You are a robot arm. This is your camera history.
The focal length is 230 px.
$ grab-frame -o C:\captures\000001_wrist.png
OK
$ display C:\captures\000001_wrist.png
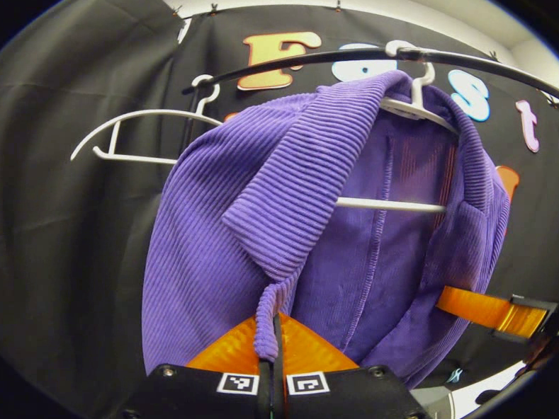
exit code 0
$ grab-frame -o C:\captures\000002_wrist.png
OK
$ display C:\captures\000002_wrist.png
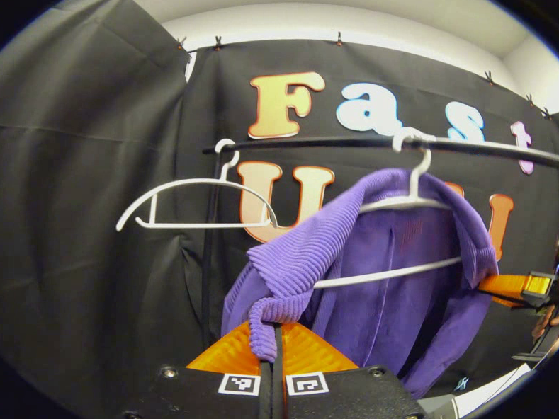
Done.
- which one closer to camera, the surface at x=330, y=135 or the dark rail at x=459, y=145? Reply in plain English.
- Measured from the camera, the closer of the surface at x=330, y=135 and the dark rail at x=459, y=145 is the dark rail at x=459, y=145.
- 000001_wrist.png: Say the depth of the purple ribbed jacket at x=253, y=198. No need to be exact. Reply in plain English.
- The z-distance from the camera to the purple ribbed jacket at x=253, y=198 is 0.11 metres.
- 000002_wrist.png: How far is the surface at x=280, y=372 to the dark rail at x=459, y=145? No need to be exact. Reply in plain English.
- The direct distance between the surface at x=280, y=372 and the dark rail at x=459, y=145 works out to 0.28 metres.
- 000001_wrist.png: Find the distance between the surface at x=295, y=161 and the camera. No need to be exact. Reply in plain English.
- Seen from the camera, the surface at x=295, y=161 lies at a depth of 0.11 metres.
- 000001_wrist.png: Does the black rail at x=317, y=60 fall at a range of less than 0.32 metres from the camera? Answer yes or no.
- yes
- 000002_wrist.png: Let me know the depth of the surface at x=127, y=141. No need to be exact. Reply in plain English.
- The z-distance from the camera to the surface at x=127, y=141 is 0.55 metres.
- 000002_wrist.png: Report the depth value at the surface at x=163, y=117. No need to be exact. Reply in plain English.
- The estimated depth of the surface at x=163, y=117 from the camera is 0.71 metres.
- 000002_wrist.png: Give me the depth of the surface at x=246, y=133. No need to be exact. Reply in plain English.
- The camera sees the surface at x=246, y=133 at a depth of 0.73 metres.
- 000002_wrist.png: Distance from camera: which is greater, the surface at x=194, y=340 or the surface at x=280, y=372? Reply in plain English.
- Of the two, the surface at x=194, y=340 and the surface at x=280, y=372, the farther is the surface at x=194, y=340.
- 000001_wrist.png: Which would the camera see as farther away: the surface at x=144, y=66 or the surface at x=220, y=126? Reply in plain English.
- Of the surface at x=144, y=66 and the surface at x=220, y=126, the one with the larger depth is the surface at x=144, y=66.
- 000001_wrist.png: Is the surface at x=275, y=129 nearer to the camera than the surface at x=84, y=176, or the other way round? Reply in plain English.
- Measured from the camera, the closer of the surface at x=84, y=176 and the surface at x=275, y=129 is the surface at x=275, y=129.
